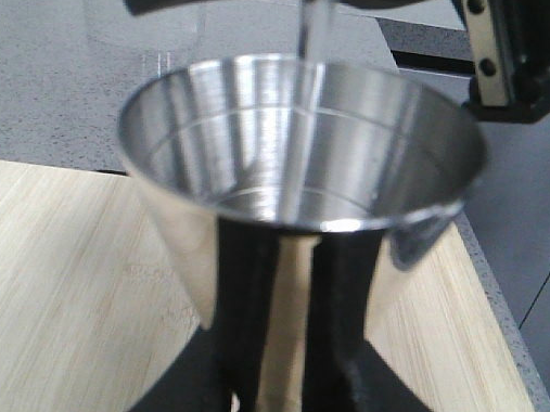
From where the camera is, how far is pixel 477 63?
13.0 cm

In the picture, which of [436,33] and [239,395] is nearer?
[239,395]

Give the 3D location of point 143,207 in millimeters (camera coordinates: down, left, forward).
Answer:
(1, 64, 263)

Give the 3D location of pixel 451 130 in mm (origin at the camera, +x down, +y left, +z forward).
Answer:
(-13, -31, 94)

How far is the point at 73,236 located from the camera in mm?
240

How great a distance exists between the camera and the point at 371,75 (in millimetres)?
105

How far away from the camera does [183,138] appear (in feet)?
0.338

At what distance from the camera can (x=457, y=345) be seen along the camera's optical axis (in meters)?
0.217

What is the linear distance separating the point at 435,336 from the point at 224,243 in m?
0.179

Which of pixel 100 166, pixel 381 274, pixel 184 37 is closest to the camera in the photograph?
pixel 381 274

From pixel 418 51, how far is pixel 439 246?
499mm

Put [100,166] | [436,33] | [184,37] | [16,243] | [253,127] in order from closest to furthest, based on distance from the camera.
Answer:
[253,127] < [16,243] < [100,166] < [184,37] < [436,33]

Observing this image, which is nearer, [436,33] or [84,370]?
[84,370]

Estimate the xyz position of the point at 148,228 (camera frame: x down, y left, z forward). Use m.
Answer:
(0.010, 0.059, 0.251)

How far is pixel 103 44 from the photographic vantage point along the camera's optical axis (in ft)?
1.561

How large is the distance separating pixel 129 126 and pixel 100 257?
0.516 ft

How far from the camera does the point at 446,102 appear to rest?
9.4cm

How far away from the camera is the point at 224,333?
0.254 ft

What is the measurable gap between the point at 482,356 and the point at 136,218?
16.3 centimetres

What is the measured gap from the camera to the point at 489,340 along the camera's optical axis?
8.70 inches

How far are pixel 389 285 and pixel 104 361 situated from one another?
14.8 cm

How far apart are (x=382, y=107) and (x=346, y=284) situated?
5.2 centimetres

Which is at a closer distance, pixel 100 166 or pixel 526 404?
pixel 526 404
